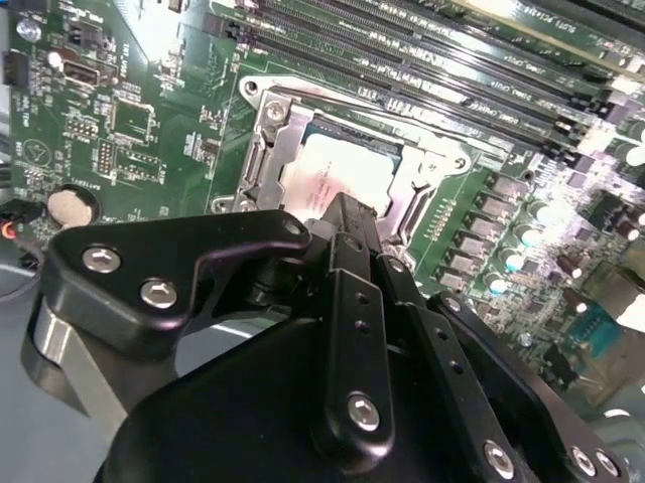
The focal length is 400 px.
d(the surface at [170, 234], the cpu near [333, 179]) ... 10 centimetres
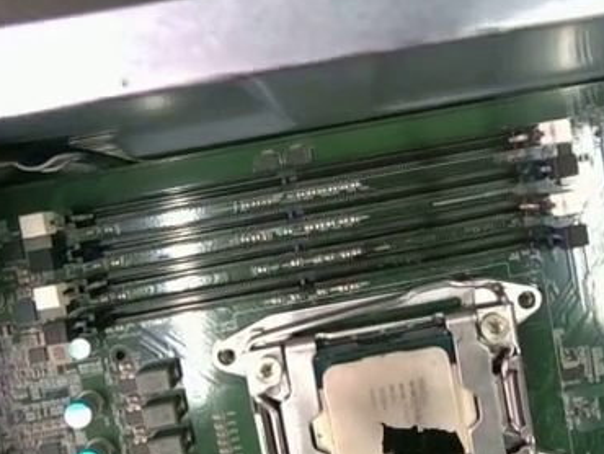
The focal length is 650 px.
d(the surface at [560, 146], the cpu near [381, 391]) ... 9 centimetres
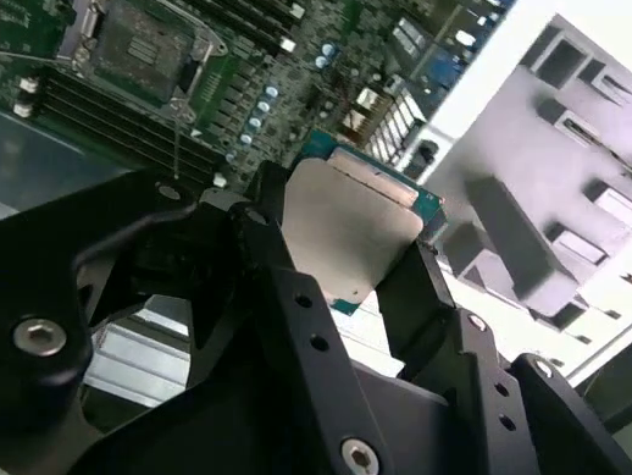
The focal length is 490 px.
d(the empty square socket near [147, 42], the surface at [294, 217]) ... 26 centimetres
